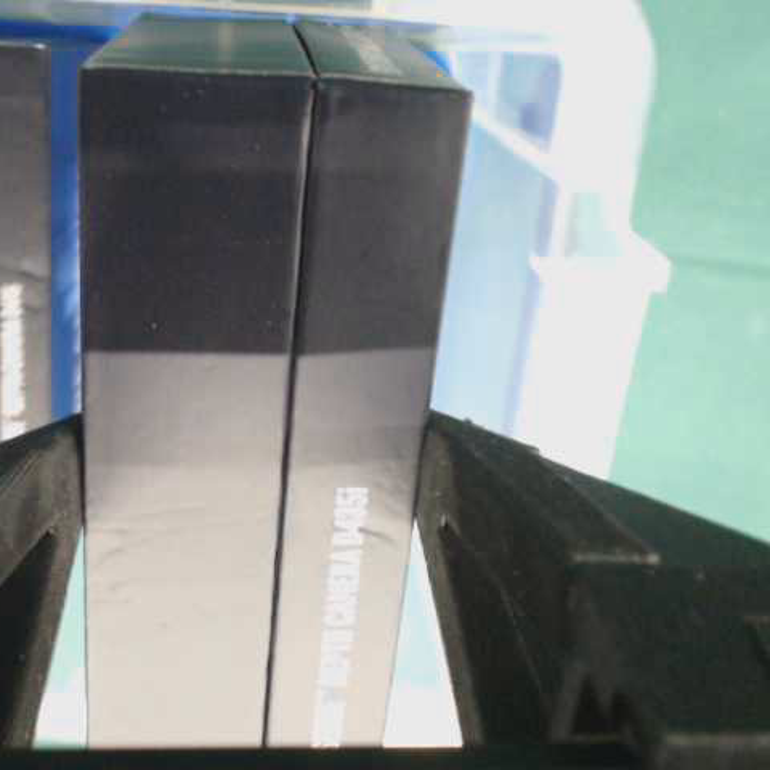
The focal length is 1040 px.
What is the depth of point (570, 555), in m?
0.09
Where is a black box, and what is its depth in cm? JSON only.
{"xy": [194, 105], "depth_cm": 11.5}
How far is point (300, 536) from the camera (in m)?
0.15
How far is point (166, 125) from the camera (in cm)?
11.6
